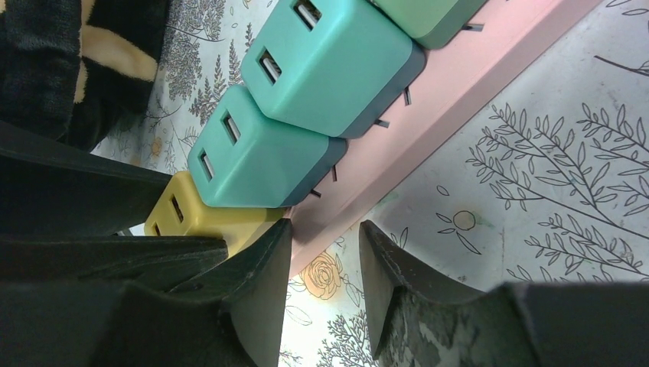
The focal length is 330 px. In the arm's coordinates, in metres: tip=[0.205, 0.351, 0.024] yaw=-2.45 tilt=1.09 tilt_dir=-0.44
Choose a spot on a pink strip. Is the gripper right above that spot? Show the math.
Pink strip: pixel (490, 69)
Going straight down, the gripper lands at: (325, 227)
Error right in the picture ≈ 0.071 m
Error up in the picture ≈ 0.051 m
Picture right, in the arm's axes = (cos(yaw), sin(yaw)) = (cos(-2.45), sin(-2.45)) = (-0.770, -0.638)
Picture up, in the arm's axes = (-sin(yaw), cos(yaw)) = (0.638, -0.770)
Move = error right * picture right + error up * picture up = 0.071 * (-0.770, -0.638) + 0.051 * (0.638, -0.770) = (-0.022, -0.085) m
Target = tip + move = (0.205, 0.351) + (-0.022, -0.085) = (0.183, 0.266) m
Length of the move = sqrt((-0.022)^2 + (-0.085)^2) = 0.088 m
Lined up (within 0.02 m)? 0.088 >= 0.02, so no
